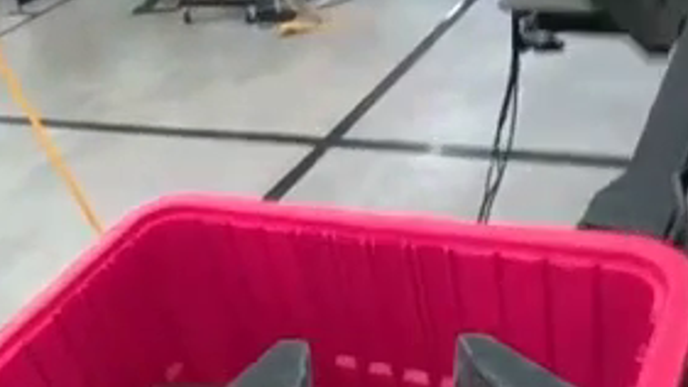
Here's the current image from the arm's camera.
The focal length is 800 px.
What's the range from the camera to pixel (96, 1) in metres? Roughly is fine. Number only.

5.6

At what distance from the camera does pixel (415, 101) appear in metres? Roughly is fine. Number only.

3.2

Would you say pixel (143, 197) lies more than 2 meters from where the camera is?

Yes.

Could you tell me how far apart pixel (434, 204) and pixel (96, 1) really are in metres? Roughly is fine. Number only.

3.9

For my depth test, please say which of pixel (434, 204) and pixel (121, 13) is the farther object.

pixel (121, 13)

